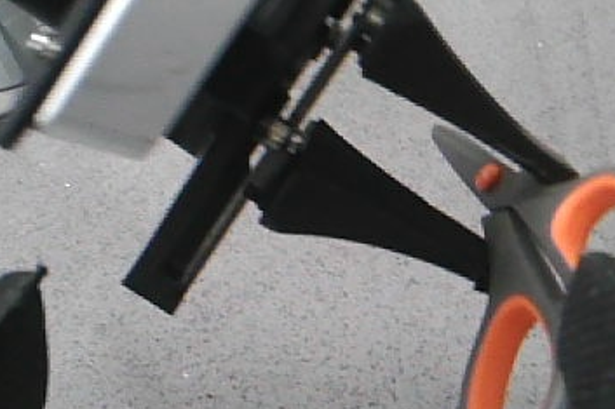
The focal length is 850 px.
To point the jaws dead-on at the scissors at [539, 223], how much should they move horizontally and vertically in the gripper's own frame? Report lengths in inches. 2.5 inches to the right, then 1.8 inches down
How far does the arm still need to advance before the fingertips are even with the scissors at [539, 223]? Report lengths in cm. Around 10.7 centimeters
